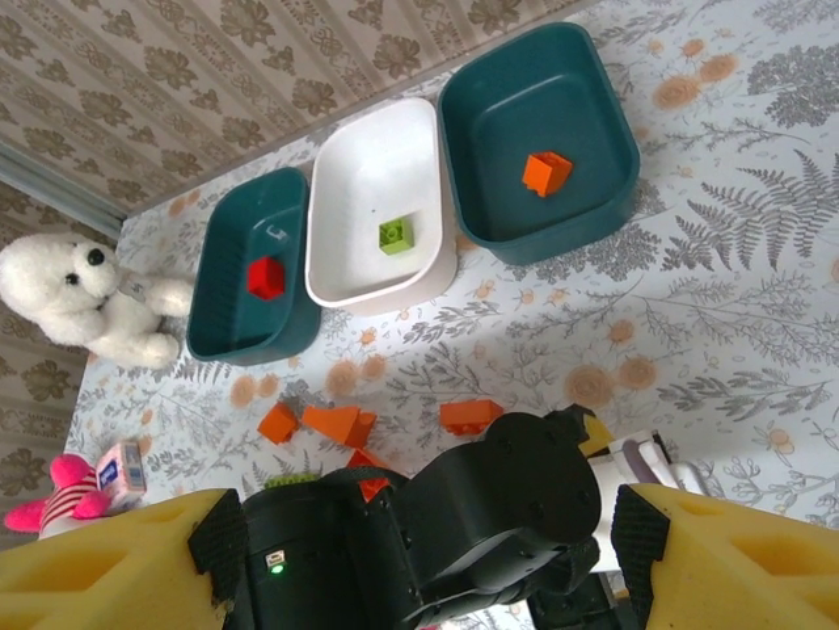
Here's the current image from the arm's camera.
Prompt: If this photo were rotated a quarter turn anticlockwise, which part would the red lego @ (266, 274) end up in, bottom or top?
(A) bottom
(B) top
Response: A

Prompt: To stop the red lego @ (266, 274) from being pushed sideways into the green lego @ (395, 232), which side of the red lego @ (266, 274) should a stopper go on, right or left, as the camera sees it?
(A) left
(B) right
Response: B

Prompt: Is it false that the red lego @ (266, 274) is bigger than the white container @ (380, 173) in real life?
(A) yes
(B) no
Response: A

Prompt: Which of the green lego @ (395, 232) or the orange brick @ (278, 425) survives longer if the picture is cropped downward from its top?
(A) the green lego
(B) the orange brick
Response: B

